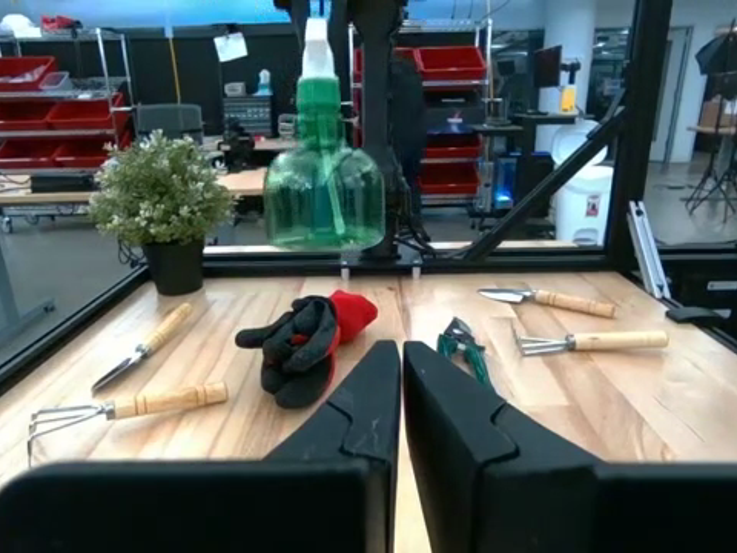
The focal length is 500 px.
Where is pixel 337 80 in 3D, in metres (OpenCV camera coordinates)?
(-0.022, -0.133, 0.339)

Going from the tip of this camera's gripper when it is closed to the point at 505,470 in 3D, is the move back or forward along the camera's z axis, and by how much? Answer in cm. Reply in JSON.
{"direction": "back", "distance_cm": 5.4}

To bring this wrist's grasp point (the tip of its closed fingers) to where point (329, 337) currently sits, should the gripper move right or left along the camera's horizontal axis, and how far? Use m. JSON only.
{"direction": "left", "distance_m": 0.043}

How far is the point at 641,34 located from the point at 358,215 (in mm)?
562

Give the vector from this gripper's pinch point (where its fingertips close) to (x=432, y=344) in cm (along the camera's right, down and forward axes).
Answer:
(6.1, 5.4, 43.2)

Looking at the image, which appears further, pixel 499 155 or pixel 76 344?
pixel 499 155

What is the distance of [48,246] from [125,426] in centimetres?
453.9

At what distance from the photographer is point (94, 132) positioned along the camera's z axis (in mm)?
4459

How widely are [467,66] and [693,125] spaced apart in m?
2.54

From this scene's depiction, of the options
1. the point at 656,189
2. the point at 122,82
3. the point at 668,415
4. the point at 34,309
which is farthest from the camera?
the point at 656,189

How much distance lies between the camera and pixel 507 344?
54.0 cm

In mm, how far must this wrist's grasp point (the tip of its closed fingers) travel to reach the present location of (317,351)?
325

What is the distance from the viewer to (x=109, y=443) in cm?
38.8

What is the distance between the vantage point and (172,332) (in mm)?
566

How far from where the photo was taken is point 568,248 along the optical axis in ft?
2.67

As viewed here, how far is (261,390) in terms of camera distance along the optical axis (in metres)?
0.46

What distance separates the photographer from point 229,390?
1.510 ft

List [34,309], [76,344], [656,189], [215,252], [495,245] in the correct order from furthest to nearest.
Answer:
1. [656,189]
2. [34,309]
3. [215,252]
4. [495,245]
5. [76,344]

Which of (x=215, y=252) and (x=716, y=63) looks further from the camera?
(x=716, y=63)

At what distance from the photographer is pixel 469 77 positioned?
4.25m

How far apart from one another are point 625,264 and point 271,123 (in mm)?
4446

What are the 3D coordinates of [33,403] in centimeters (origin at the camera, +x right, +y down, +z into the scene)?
(-30.8, 11.6, 44.4)

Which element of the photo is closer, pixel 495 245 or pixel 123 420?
pixel 123 420

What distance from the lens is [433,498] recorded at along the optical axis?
8.0cm

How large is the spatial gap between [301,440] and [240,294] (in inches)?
25.96

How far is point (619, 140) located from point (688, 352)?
33.1 cm

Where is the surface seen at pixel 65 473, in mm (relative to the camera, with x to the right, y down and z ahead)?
(-22, 14, 34)
